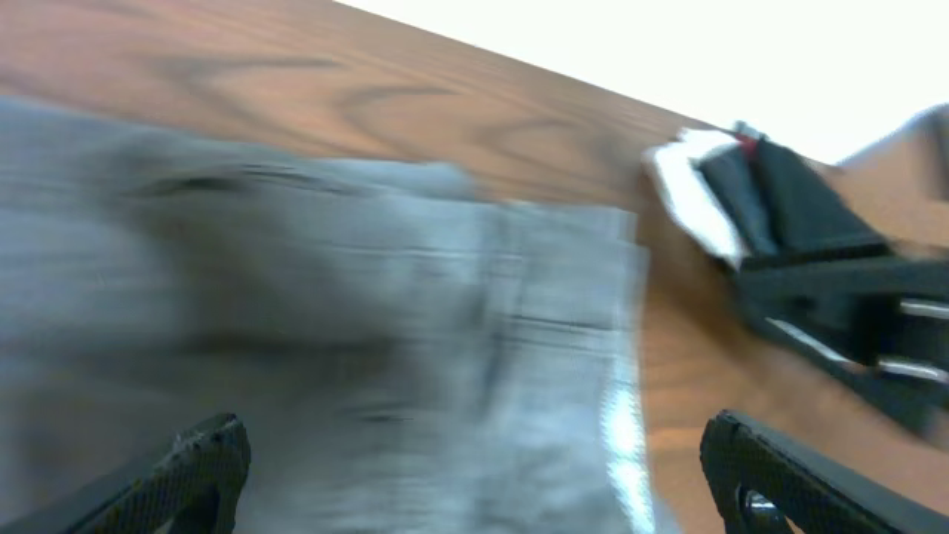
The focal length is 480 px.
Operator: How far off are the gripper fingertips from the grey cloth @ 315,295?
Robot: 16.8 cm
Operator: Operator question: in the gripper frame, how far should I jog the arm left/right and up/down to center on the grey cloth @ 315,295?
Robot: 8.2 cm left, then 4.6 cm down
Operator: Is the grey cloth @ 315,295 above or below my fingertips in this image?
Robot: above
